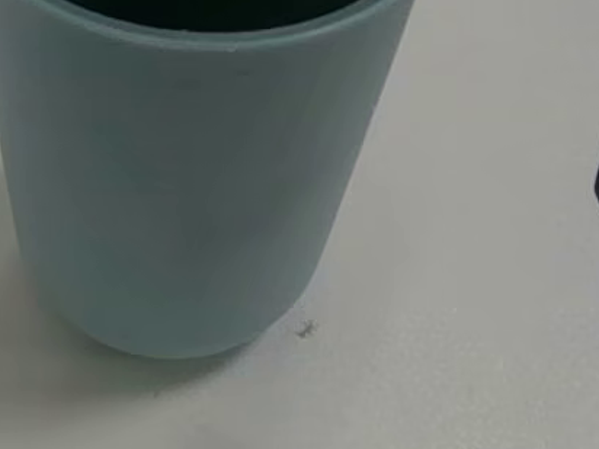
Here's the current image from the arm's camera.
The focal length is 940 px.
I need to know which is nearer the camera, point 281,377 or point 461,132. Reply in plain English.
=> Out of point 281,377 and point 461,132, closest to the camera is point 281,377.
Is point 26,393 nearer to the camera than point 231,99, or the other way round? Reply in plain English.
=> Comparing point 231,99 and point 26,393, the smaller distance from the camera belongs to point 231,99.
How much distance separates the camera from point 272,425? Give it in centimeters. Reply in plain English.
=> Point 272,425 lies at roughly 19.7 cm from the camera.
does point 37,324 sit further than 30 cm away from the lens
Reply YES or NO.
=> NO
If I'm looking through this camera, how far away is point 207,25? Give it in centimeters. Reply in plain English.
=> From the viewpoint of this photo, point 207,25 is 19.6 cm away.
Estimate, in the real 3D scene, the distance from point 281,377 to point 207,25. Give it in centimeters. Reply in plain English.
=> From point 281,377 to point 207,25 it is 7.7 cm.
